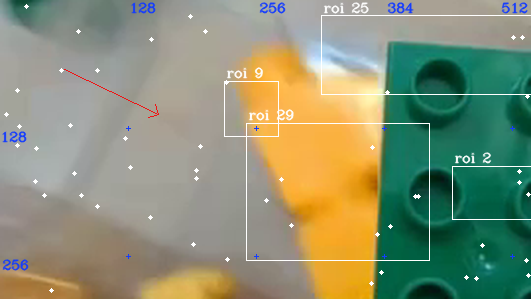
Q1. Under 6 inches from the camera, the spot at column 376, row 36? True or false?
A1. False

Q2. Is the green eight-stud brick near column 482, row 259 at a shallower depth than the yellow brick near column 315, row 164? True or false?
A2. True

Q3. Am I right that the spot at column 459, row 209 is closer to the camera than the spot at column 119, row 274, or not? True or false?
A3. True

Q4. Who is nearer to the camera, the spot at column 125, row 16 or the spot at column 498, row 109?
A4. spot at column 498, row 109

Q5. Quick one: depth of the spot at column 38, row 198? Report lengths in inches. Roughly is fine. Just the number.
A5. 10

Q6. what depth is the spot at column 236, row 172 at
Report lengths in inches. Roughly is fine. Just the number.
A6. 10

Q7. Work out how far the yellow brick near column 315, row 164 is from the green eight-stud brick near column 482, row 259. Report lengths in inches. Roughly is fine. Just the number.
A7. 5

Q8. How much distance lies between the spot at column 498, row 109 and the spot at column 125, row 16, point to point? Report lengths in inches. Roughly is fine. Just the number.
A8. 8

